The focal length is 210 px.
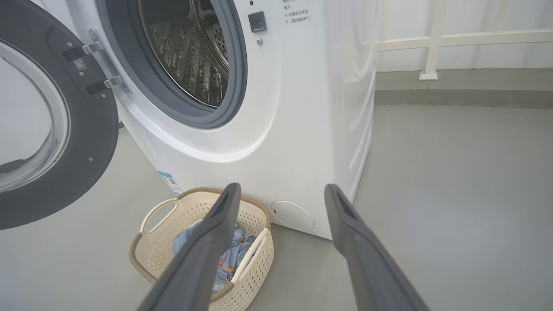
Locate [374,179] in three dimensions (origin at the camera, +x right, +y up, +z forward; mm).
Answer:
(307, -24, 661)

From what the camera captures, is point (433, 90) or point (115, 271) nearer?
point (115, 271)

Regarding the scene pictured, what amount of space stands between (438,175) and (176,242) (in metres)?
0.740

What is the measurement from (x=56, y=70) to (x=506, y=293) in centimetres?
97.3

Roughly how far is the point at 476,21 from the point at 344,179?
1.016 meters

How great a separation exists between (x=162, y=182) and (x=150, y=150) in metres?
0.329

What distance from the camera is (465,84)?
86.1 centimetres

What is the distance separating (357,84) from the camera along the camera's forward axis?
403 millimetres

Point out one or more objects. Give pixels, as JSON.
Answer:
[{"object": "drum", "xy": [190, 52]}]

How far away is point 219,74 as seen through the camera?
2.185 ft

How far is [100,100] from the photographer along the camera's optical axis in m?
0.476

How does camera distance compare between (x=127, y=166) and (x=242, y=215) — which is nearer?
(x=242, y=215)

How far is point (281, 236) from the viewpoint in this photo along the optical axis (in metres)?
0.574

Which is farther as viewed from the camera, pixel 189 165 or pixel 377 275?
pixel 189 165

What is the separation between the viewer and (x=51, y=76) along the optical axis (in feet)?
1.314

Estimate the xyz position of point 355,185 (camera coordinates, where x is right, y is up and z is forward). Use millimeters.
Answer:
(224, -38, 597)

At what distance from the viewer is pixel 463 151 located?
2.182ft

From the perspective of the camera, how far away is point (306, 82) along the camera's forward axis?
0.282 meters
